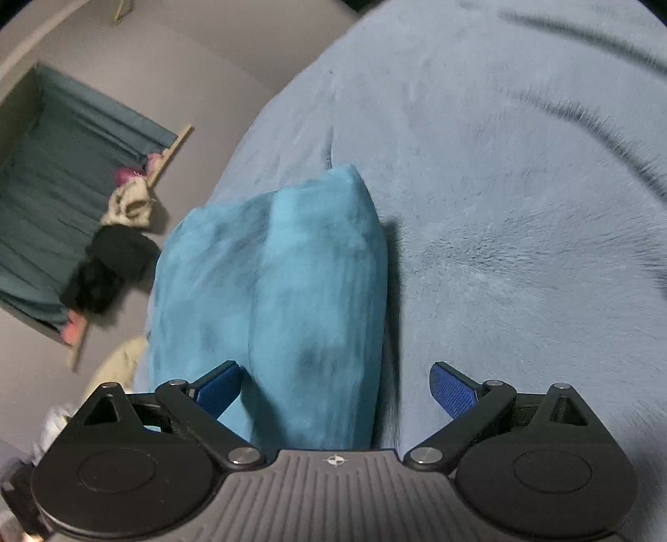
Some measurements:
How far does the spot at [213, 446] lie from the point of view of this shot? 2.3 inches
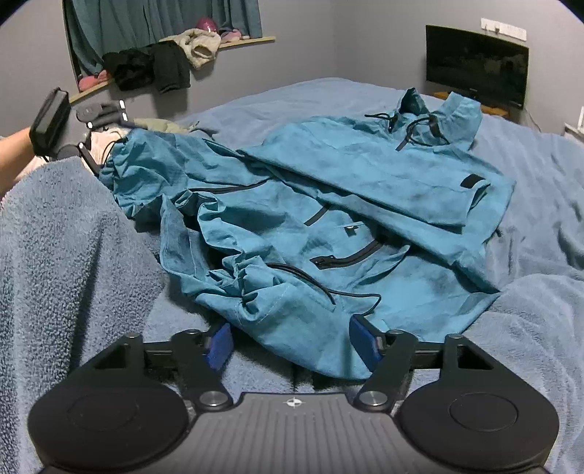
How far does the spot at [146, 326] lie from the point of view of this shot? 6.8 inches
